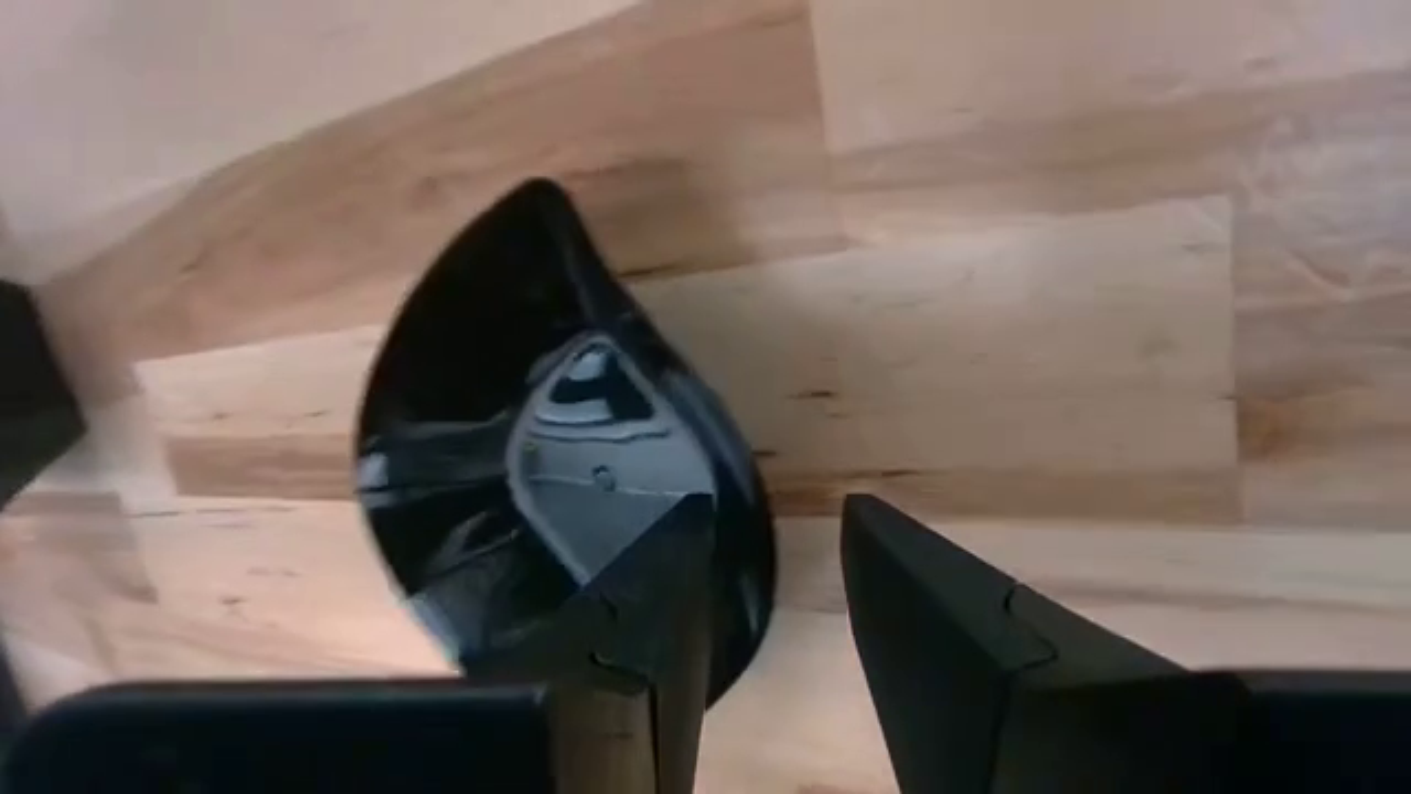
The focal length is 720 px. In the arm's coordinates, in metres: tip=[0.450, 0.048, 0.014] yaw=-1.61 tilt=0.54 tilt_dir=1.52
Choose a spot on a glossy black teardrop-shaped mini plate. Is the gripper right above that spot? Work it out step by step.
Glossy black teardrop-shaped mini plate: at (497, 420)
Spot straight below the gripper: (789, 520)
Offset right in the picture ≈ -0.049 m
Offset up in the picture ≈ 0.010 m
Picture right, in the arm's axes = (cos(yaw), sin(yaw)) = (cos(-1.61), sin(-1.61)) = (-0.039, -0.999)
Picture up, in the arm's axes = (-sin(yaw), cos(yaw)) = (0.999, -0.039)
Move = offset right × picture right + offset up × picture up = -0.049 × (-0.039, -0.999) + 0.010 × (0.999, -0.039) = (0.012, 0.049) m
Goal = tip + move = (0.450, 0.048) + (0.012, 0.049) = (0.462, 0.097) m
Length of the move = √(0.012² + 0.049²) = 0.050 m
Lined up (within 0.02 m)? 0.050 ≥ 0.02, so no
